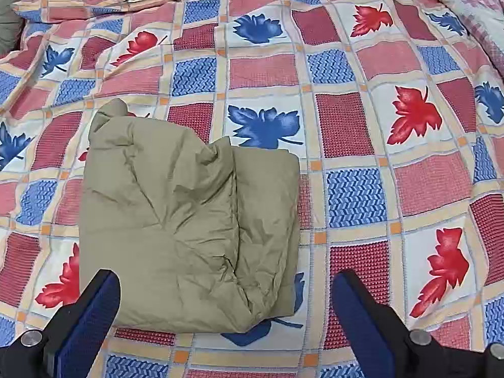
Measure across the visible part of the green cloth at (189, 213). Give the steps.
True size ~ 23.3 cm
Edges: (182, 332), (195, 133)
Apparent size = sqrt((195 - 182)**2 + (332 - 133)**2) = 199 px
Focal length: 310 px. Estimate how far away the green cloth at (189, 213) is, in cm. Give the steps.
Depth = focal length * true size / apparent size = 310 * 23.3 / 199 = 36.3 cm
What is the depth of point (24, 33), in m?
0.768
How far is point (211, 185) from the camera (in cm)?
37.6
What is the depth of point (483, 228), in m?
0.362
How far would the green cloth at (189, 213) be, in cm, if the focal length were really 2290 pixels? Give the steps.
Depth = focal length * true size / apparent size = 2290 * 23.3 / 199 = 268.1 cm
